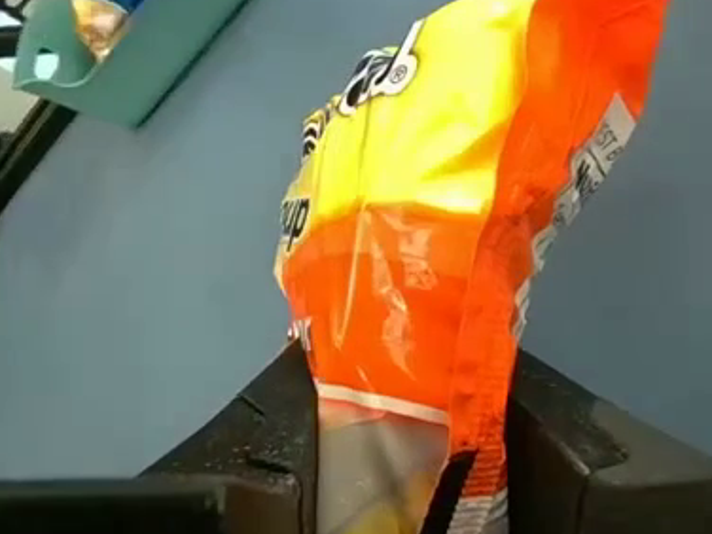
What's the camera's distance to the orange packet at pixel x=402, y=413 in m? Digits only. 0.071
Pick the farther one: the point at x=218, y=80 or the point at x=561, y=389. point at x=218, y=80
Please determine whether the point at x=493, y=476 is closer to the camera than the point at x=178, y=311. yep
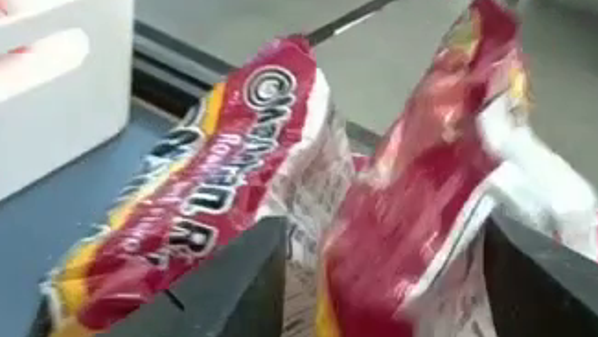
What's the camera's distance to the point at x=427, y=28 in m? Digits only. 2.307
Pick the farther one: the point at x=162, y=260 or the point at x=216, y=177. point at x=216, y=177
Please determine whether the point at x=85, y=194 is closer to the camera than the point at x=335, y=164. nope
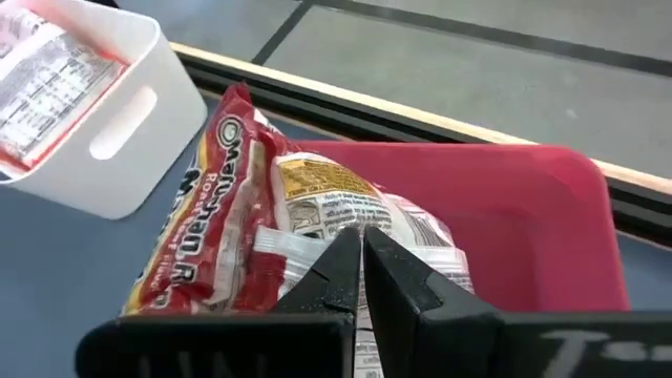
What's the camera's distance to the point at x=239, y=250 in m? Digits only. 0.130
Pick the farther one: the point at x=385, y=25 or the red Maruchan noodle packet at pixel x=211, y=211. point at x=385, y=25
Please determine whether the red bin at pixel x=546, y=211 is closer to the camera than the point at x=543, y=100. yep
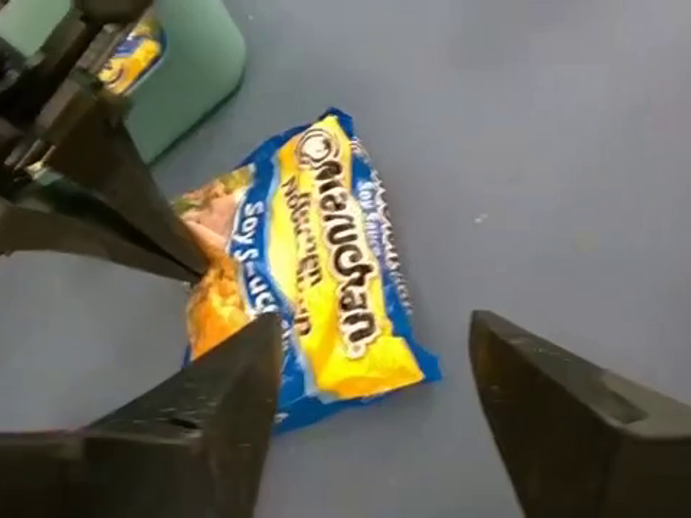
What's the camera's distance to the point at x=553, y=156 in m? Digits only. 0.180
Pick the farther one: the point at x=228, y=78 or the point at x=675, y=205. point at x=228, y=78
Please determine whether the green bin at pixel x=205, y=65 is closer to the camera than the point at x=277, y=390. nope
